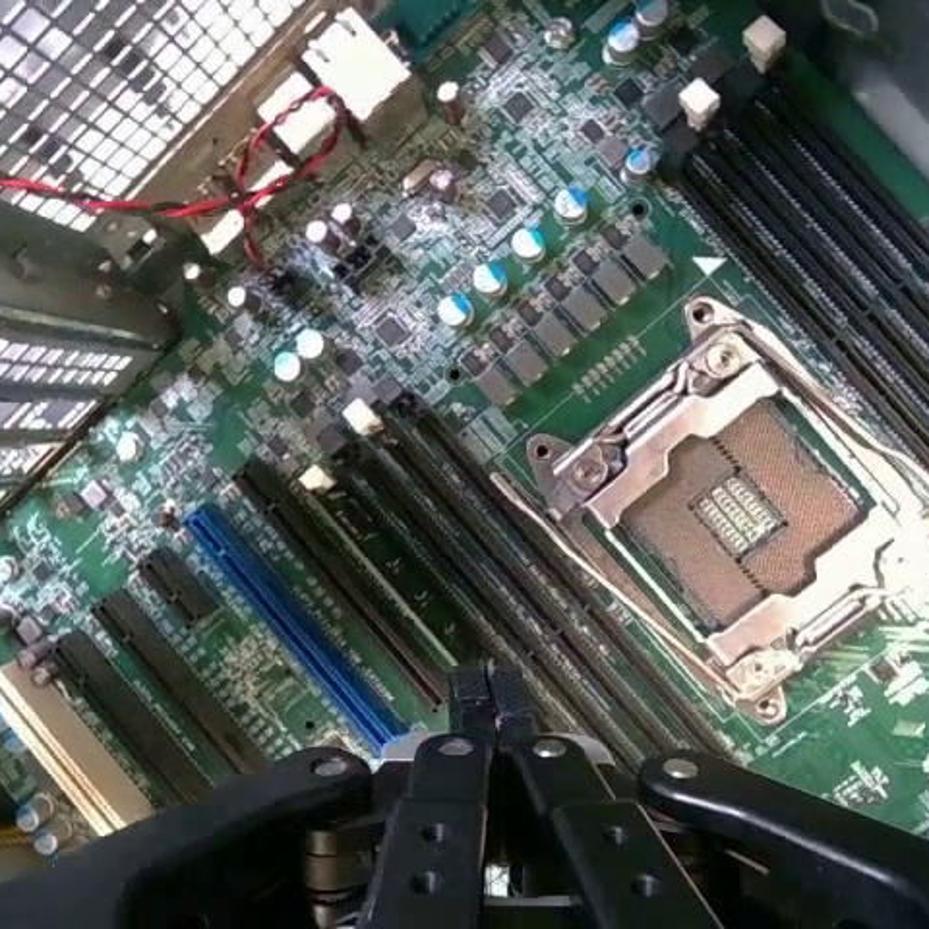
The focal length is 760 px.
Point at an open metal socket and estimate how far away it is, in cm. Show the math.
Pixel: (742, 515)
Endpoints: (643, 393), (856, 626)
Apparent span = √((856 - 643)² + (626 - 393)²) = 316 px
Actual span ≈ 8.2 cm
Depth = focal length · actual span / apparent span = 760 · 8.2 / 316 = 19.7 cm
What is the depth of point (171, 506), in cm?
23.1
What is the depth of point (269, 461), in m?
0.225
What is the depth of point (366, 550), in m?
0.215
